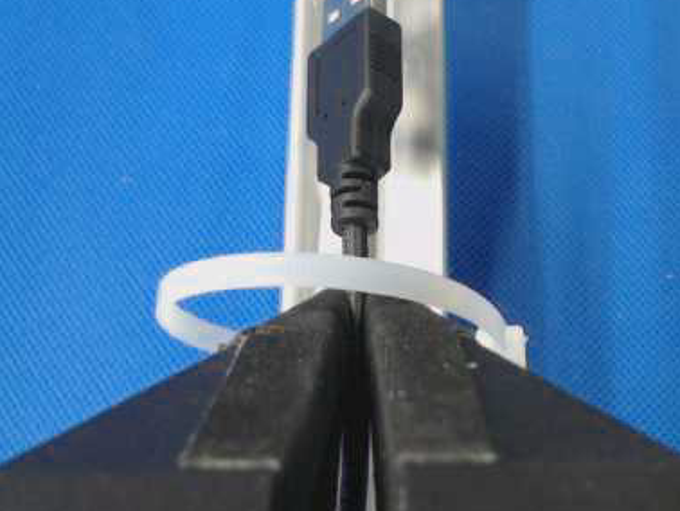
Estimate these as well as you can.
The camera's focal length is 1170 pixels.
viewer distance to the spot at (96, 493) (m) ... 0.089
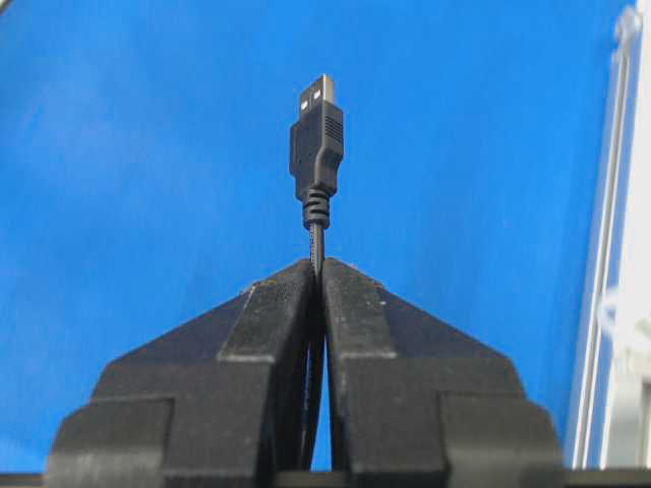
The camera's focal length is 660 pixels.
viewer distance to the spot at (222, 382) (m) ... 0.087
